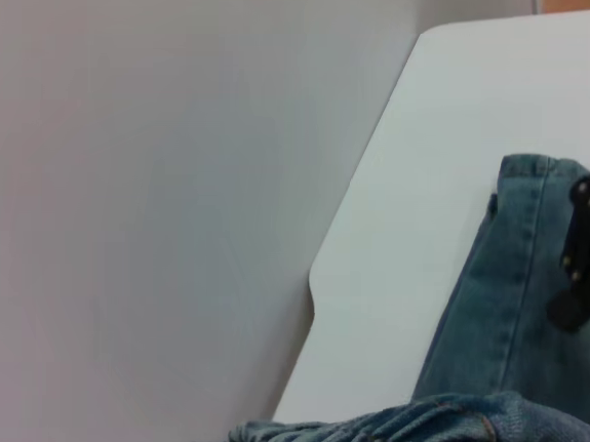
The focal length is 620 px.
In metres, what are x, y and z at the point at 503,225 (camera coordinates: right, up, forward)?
(0.153, -0.003, 0.468)

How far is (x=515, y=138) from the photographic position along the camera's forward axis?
0.56m

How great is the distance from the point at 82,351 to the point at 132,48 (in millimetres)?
163

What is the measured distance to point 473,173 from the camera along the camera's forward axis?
21.48 inches

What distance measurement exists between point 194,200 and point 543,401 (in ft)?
0.81

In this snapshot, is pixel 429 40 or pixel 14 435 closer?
pixel 14 435

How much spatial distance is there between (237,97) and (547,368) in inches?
10.48

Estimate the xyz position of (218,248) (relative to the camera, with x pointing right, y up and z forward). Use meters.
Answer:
(-0.052, -0.019, 0.417)

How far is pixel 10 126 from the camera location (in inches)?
10.90

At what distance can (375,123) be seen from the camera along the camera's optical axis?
0.64m

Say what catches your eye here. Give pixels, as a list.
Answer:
- waistband (387, 435)

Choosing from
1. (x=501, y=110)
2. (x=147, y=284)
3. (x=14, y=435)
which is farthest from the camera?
(x=501, y=110)

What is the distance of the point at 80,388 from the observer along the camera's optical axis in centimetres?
32.2

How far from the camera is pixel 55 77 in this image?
296 mm

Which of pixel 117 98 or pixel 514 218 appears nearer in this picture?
pixel 117 98

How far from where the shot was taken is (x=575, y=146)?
530 millimetres

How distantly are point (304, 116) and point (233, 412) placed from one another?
0.774ft

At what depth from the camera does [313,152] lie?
526 mm
